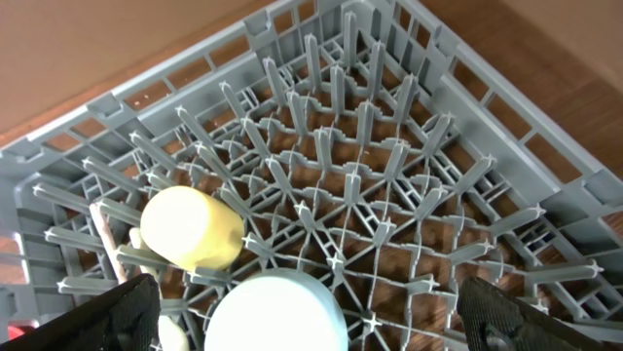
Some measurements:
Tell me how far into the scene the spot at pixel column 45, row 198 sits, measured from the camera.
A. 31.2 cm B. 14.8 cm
A
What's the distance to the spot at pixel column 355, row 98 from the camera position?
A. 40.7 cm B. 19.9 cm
A
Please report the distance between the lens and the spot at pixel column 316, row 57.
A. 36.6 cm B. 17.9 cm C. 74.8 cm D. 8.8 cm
A
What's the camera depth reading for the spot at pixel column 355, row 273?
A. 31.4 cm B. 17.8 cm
A
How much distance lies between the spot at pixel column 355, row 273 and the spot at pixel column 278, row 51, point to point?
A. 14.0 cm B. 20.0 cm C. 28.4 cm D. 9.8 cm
C
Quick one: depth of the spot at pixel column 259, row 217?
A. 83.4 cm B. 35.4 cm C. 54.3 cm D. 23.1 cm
B
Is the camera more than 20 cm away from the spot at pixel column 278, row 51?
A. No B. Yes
B
